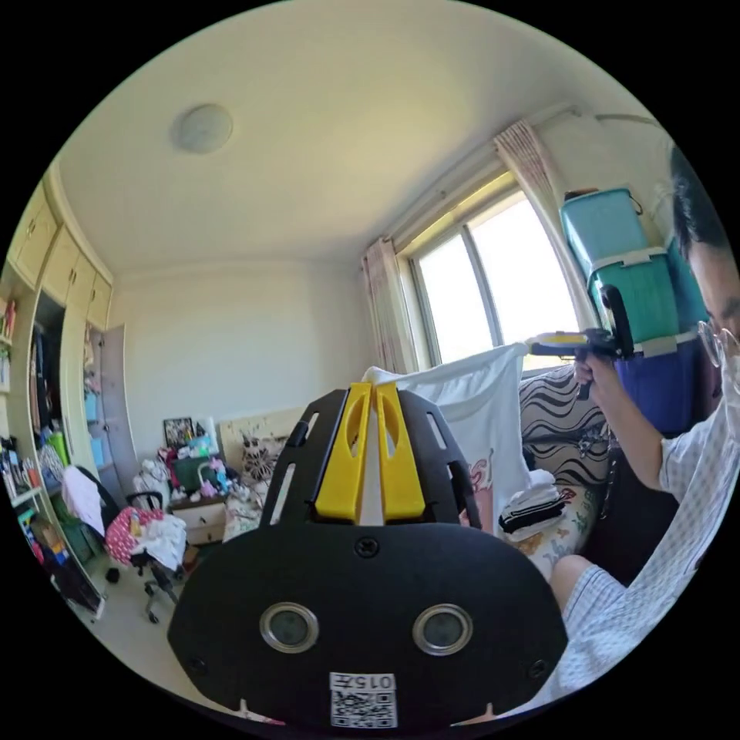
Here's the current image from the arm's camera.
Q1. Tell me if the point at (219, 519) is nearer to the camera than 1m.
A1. nope

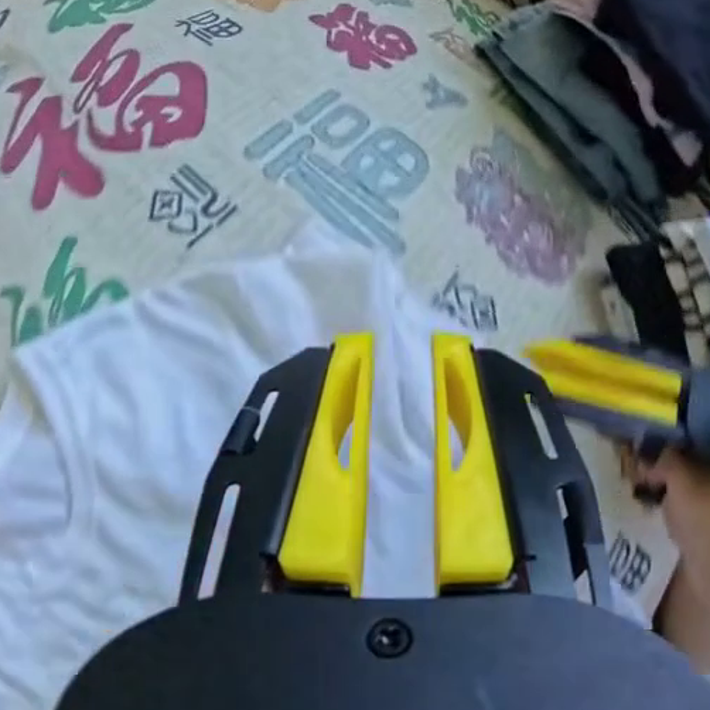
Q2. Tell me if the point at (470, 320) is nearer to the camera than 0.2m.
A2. nope

